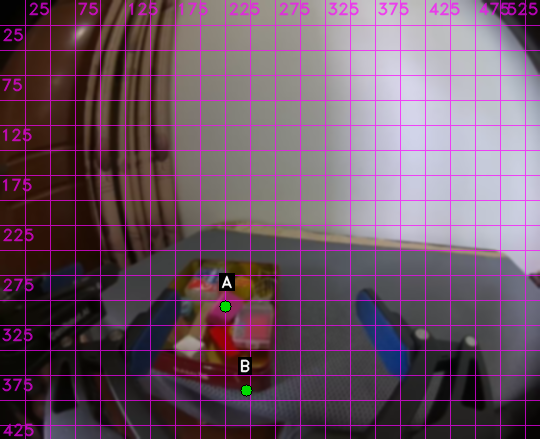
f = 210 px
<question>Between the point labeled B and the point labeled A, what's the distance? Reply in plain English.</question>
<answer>12.0 cm or so.</answer>
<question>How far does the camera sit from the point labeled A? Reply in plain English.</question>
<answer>It's roughly 27.1 cm from the lens.</answer>
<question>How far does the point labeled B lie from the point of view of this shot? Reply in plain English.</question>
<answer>Looks like 18.8 cm.</answer>
